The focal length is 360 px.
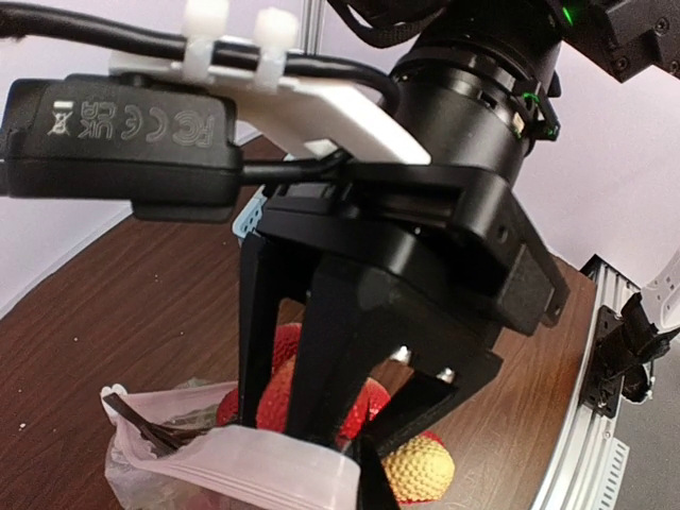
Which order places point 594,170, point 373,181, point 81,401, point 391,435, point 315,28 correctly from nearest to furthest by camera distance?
point 373,181, point 391,435, point 81,401, point 594,170, point 315,28

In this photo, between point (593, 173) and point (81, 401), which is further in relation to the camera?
point (593, 173)

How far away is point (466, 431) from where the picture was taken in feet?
1.209

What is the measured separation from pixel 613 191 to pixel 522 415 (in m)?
0.414

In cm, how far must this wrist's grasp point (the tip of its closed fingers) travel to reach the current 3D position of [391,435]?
1.7

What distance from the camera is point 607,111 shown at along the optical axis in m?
0.427

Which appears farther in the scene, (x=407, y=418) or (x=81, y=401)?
(x=81, y=401)

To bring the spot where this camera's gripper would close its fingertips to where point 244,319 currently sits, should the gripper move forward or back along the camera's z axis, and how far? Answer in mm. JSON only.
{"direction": "forward", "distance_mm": 20}

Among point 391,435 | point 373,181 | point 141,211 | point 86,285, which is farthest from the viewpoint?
point 86,285

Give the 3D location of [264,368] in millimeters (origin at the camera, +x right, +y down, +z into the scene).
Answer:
(-28, 34, 113)

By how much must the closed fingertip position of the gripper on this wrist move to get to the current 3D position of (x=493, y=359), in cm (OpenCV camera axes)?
(4.4, -2.4, 1.1)

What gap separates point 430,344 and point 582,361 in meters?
0.499

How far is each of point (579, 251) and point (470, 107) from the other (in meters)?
0.656

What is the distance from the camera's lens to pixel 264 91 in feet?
0.207

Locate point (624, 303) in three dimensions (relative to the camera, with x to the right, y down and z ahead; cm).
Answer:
(51.1, 6.9, 52.7)

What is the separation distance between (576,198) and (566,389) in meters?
0.340

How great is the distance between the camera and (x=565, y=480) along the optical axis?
13.04 inches

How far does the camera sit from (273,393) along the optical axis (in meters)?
0.108

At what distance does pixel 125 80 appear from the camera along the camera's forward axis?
0.048m

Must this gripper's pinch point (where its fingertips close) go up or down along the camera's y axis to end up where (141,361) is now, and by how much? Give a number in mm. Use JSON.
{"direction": "down", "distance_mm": 61}

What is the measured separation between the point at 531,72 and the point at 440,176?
0.072 metres

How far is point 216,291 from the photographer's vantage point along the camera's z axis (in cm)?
44.4

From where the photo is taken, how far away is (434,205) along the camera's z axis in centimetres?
7.2

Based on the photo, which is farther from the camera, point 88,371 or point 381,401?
point 88,371

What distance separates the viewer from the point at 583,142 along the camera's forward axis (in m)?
0.483

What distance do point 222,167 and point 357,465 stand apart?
7.0 cm

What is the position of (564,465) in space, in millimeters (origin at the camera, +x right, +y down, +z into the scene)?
(270, 250, 344)
